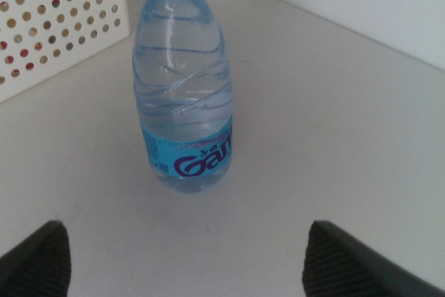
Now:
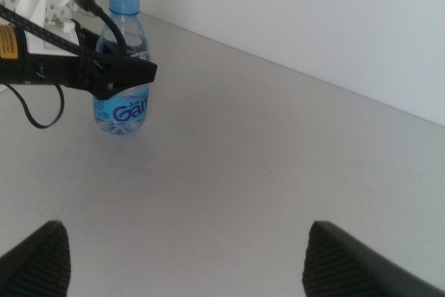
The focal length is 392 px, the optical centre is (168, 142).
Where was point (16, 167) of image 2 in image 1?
[7, 230]
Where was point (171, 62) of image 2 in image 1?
[276, 67]
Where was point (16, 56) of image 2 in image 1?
moved
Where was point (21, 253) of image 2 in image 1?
on the gripper
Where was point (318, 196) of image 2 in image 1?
out of view
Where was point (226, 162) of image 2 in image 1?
hidden
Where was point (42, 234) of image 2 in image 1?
on the gripper
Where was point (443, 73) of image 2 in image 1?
out of view
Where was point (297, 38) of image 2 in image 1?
out of view
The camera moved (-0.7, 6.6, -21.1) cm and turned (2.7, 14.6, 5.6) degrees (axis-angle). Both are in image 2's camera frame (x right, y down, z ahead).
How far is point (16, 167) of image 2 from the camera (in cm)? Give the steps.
In image 1: (7, 230)
Lens distortion: small
With the camera's turn undone = (7, 230) rotated by (-2.7, -14.6, -5.6) degrees = (-117, 288)
Disparity in x = -117 − 16 = -133 px
Pixels from centre = -117 − 168 = -285 px
Depth = (focal length × move right − pixels from centre × move ahead) ÷ disparity = (392 × (-0.7) − (-285) × (-21.1)) ÷ (-133) = (-274.4 − 6013.5) ÷ (-133) = -6287.9 ÷ (-133) = 47.3 cm
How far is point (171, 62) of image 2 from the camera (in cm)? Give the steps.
In image 1: (276, 67)
Lens distortion: small
With the camera's turn undone = (276, 67) rotated by (-2.7, -14.6, -5.6) degrees = (167, 83)
Disparity in y = 83 − 62 = 21 px
Pixels from centre = 83 − 142 = -59 px
Depth = (focal length × move down − pixels from centre × move ahead) ÷ disparity = (392 × 6.6 − (-59) × (-21.1)) ÷ 21 = (2587.2 − 1244.9) ÷ 21 = 1342.3 ÷ 21 = 63.9 cm
